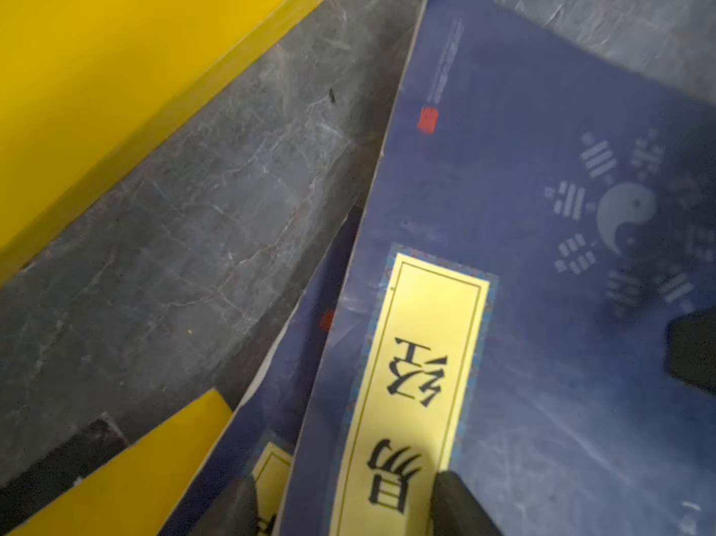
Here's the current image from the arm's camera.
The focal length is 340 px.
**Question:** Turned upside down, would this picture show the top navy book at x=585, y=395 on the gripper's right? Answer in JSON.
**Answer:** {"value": "no"}

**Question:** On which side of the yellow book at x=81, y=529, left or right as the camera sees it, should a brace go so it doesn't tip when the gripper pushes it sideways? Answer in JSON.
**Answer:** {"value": "left"}

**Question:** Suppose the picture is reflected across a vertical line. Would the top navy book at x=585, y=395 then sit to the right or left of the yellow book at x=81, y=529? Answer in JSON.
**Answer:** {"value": "left"}

